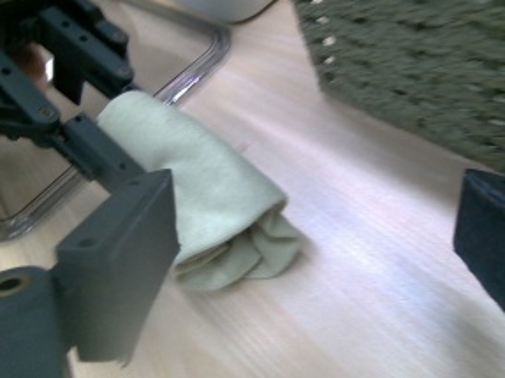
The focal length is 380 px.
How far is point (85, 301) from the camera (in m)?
0.064
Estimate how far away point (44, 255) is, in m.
0.203
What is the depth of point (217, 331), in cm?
14.7
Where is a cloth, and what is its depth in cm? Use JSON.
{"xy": [210, 185], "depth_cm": 14.3}
